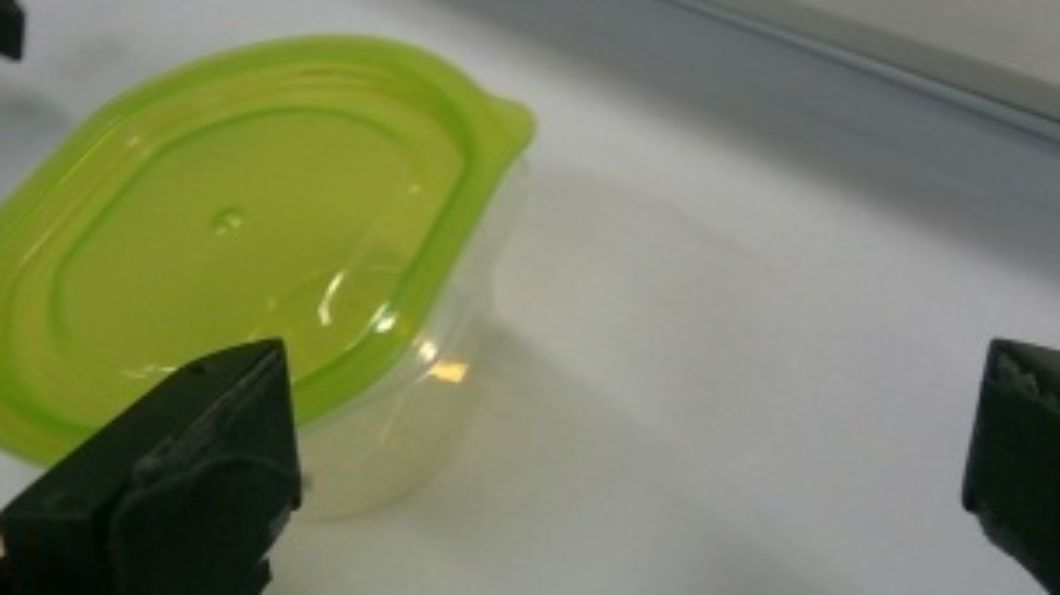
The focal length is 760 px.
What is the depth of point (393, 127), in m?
0.162
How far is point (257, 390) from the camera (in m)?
0.082
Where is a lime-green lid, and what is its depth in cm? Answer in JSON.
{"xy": [253, 204], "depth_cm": 15.7}
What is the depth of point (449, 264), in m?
0.136
